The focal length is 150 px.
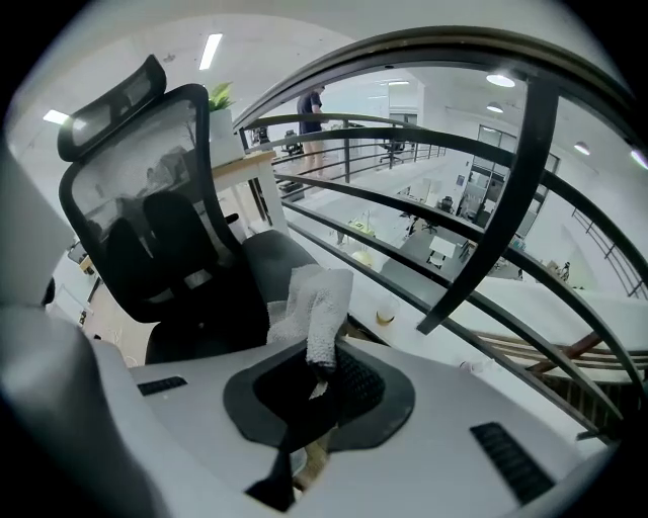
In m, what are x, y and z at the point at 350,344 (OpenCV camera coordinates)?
(0.016, 0.053, 0.089)

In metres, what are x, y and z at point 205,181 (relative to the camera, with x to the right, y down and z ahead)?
(-0.281, -0.187, 0.281)

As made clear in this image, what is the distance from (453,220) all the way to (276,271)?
1.289ft

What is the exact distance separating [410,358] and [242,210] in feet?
5.855

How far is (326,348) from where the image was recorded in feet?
0.272

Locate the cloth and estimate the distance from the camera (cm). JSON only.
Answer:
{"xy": [311, 301], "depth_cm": 11.3}

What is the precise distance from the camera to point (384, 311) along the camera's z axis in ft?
1.873

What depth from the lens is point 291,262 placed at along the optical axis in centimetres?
20.8

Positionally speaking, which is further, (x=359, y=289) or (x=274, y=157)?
(x=359, y=289)

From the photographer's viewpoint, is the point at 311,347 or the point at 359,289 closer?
the point at 311,347

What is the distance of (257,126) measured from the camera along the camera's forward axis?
0.867 m

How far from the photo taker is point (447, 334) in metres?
0.529

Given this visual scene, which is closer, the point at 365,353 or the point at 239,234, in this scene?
the point at 365,353

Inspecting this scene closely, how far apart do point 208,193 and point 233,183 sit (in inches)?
6.98

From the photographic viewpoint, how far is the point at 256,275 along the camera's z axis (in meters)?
0.207

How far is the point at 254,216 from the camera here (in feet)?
5.071

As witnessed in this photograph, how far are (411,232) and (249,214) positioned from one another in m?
4.783

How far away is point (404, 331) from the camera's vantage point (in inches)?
22.96
